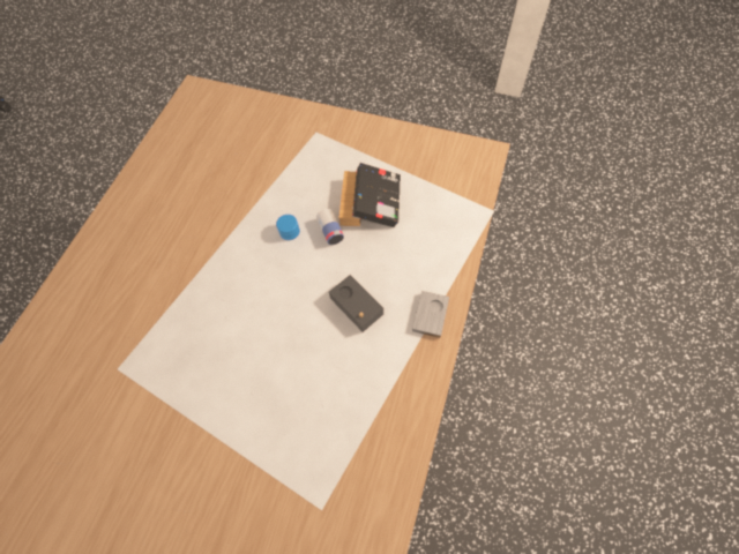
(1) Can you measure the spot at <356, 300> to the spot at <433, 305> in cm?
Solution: 13.3
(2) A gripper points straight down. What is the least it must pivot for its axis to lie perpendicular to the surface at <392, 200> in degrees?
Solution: 23
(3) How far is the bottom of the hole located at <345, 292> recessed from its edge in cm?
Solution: 0.5
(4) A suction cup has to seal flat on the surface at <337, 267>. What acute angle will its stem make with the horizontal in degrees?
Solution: 90
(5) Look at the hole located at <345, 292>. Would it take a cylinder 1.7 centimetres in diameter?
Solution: yes
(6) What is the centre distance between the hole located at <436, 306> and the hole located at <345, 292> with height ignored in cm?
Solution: 15.4
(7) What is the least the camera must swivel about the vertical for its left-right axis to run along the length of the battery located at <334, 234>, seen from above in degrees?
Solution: 67
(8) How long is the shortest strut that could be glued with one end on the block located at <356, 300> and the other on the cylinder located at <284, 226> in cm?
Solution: 13.9
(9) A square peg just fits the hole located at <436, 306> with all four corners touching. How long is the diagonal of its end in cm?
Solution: 2.4
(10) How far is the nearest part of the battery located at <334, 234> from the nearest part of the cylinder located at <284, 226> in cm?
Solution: 3.5
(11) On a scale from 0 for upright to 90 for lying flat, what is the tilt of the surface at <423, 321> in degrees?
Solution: 90
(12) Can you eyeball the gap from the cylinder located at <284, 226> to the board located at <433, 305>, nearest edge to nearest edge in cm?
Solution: 25.6
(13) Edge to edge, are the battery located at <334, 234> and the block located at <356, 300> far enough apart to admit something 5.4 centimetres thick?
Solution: yes
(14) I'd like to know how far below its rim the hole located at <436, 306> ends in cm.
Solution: 0.5
